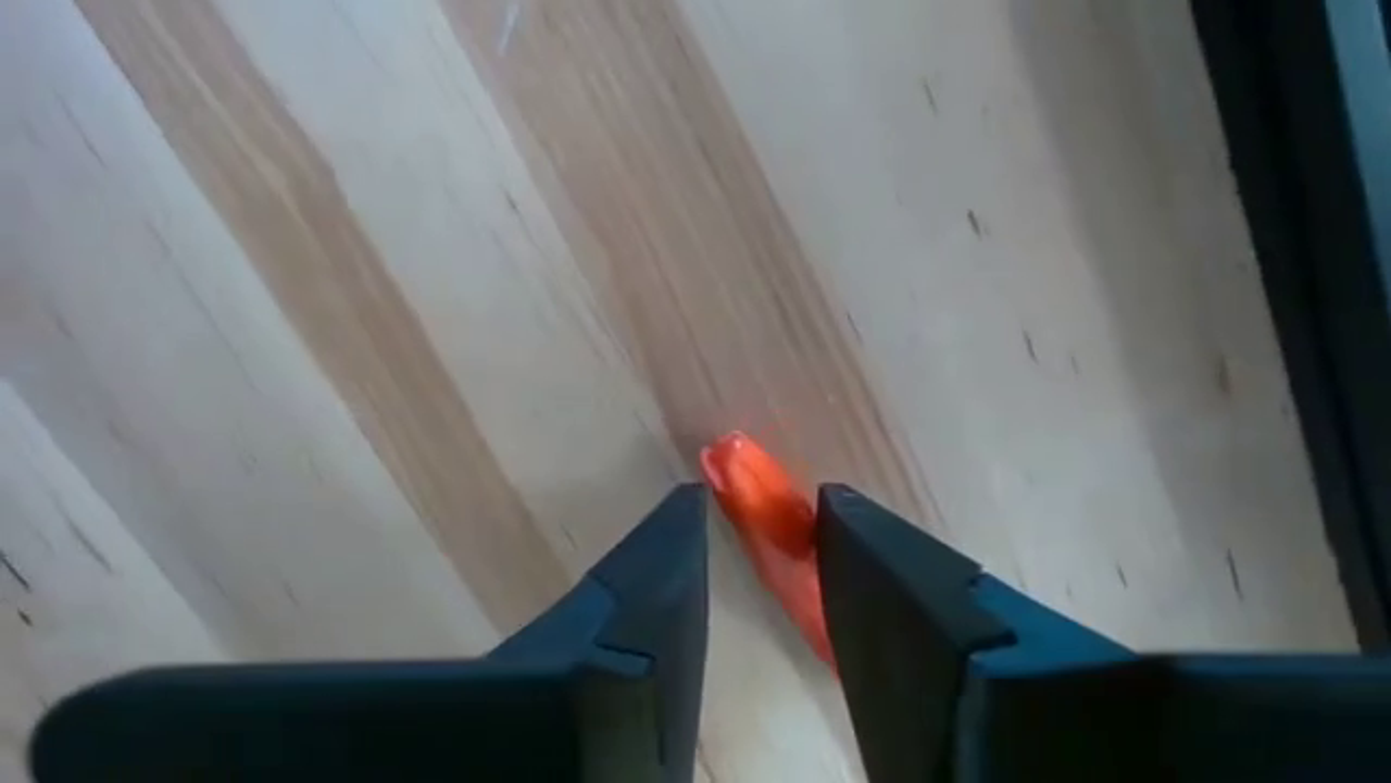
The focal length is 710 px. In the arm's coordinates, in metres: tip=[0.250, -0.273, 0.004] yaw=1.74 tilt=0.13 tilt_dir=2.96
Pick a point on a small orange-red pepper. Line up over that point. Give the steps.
Small orange-red pepper: at (761, 499)
Going straight down, the gripper lands at: (773, 501)
Gap right in the picture: about -0.002 m
Gap up in the picture: about 0.001 m
Picture right, in the arm's axes = (cos(yaw), sin(yaw)) = (cos(1.74), sin(1.74)) = (-0.168, 0.986)
Picture up, in the arm's axes = (-sin(yaw), cos(yaw)) = (-0.986, -0.168)
Move = gap right * picture right + gap up * picture up = -0.002 * (-0.168, 0.986) + 0.001 * (-0.986, -0.168) = (-0.001, -0.002) m
New position = tip + move = (0.250, -0.273) + (-0.001, -0.002) = (0.249, -0.275) m
Length of the move = sqrt((-0.001)^2 + (-0.002)^2) = 0.002 m
Already lined up (within 0.02 m)? 0.002 < 0.02, so yes
